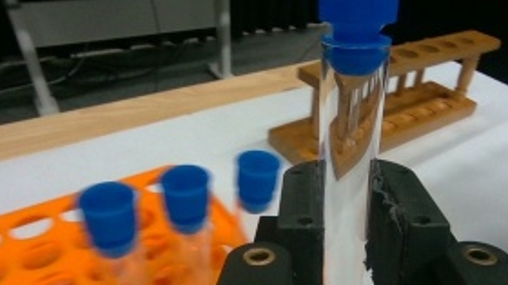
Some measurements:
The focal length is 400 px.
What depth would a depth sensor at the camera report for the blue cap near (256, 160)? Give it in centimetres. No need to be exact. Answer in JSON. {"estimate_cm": 14}
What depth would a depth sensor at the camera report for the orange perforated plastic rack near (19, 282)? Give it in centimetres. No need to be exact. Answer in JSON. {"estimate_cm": 17}
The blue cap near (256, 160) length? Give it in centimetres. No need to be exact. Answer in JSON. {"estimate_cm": 2}
